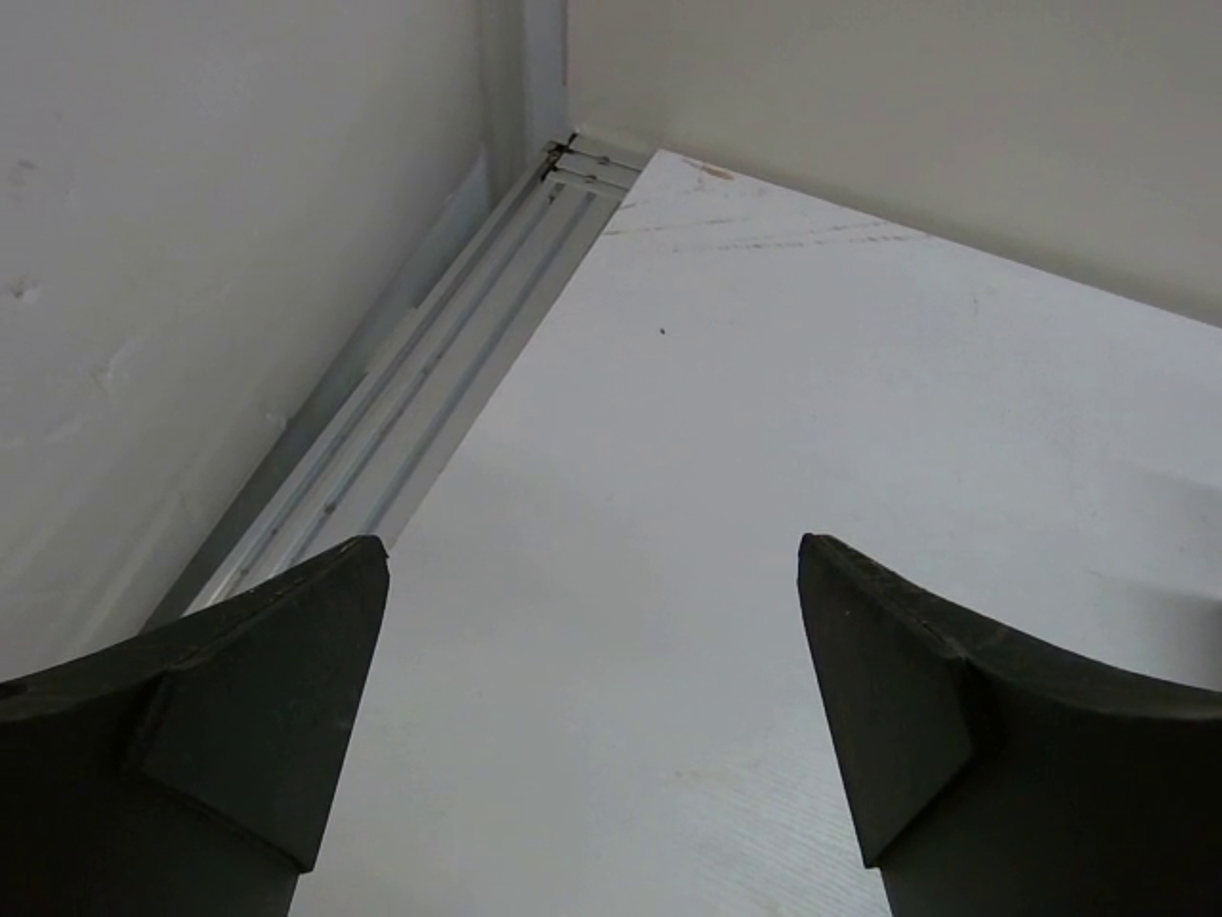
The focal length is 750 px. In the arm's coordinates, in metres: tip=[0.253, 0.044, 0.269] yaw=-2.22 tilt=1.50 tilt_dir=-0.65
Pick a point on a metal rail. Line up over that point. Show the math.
Metal rail: at (411, 411)
Going straight down, the gripper lands at: (567, 806)
Error right in the image ≈ -0.115 m
Error up in the image ≈ 0.251 m
Image right, in the arm's axes = (cos(yaw), sin(yaw)) = (cos(-2.22), sin(-2.22)) = (-0.605, -0.797)
Image up, in the arm's axes = (-sin(yaw), cos(yaw)) = (0.797, -0.605)
Move = error right × image right + error up × image up = -0.115 × (-0.605, -0.797) + 0.251 × (0.797, -0.605) = (0.270, -0.060) m
Target = tip + move = (0.253, 0.044) + (0.270, -0.060) = (0.523, -0.016) m
Length of the move = √(0.270² + (-0.060)²) = 0.277 m
Lined up before the move (within 0.02 m)? 0.277 ≥ 0.02, so no
